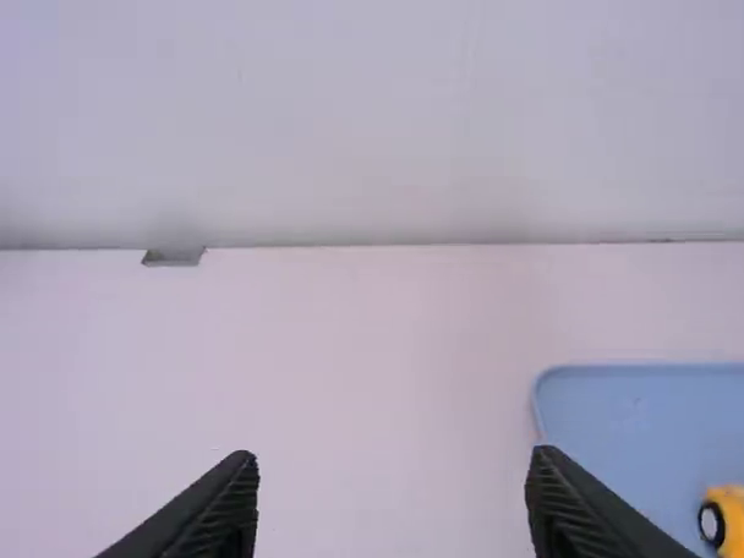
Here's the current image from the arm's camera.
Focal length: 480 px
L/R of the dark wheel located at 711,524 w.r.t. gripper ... Right
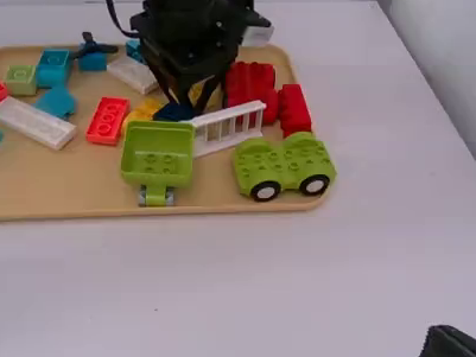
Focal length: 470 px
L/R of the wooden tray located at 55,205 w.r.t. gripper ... Left
